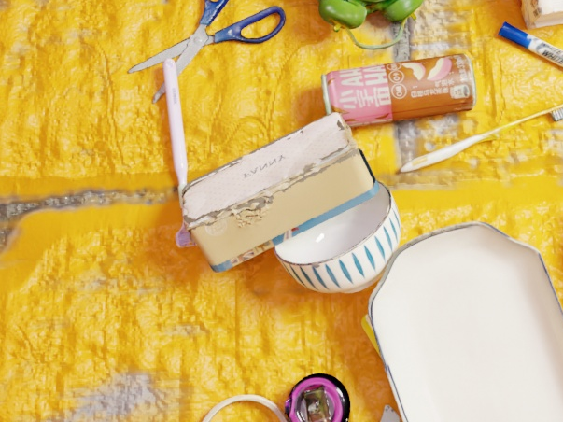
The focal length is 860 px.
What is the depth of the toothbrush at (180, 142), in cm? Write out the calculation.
Edges: (171, 58), (185, 247)
Real span parallel to the image plane ≈ 18.4 cm
Span in pixels = √((185 − 171)² + (247 − 58)²) = 190 px
Distance from the camera = focal length × real span ÷ span in pixels = 860 × 18.4 ÷ 190 = 83.3 cm
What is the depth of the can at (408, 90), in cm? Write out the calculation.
Edges: (324, 102), (474, 80)
Real span parallel to the image plane ≈ 14.9 cm
Span in pixels = √((474 − 324)² + (102 − 80)²) = 152 px
Distance from the camera = focal length × real span ÷ span in pixels = 860 × 14.9 ÷ 152 = 84.3 cm
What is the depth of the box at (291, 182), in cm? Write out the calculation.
Edges: (190, 235), (361, 150)
Real span parallel to the image plane ≈ 17.4 cm
Span in pixels = √((361 − 190)² + (235 − 150)²) = 191 px
Distance from the camera = focal length × real span ÷ span in pixels = 860 × 17.4 ÷ 191 = 78.3 cm
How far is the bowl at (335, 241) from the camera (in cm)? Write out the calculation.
Edges: (283, 267), (396, 203)
Real span parallel to the image plane ≈ 11.8 cm
Span in pixels = √((396 − 283)² + (267 − 203)²) = 130 px
Distance from the camera = focal length × real span ÷ span in pixels = 860 × 11.8 ÷ 130 = 78.1 cm
